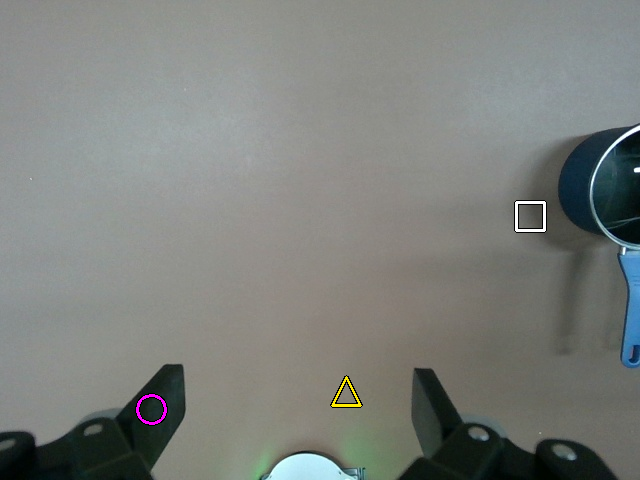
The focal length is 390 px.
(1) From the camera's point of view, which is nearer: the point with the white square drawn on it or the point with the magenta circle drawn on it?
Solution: Closer: the point with the magenta circle drawn on it
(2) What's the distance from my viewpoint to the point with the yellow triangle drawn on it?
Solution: I'd say 66.6 cm.
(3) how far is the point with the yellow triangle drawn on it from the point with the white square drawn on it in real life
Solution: Around 41.6 cm.
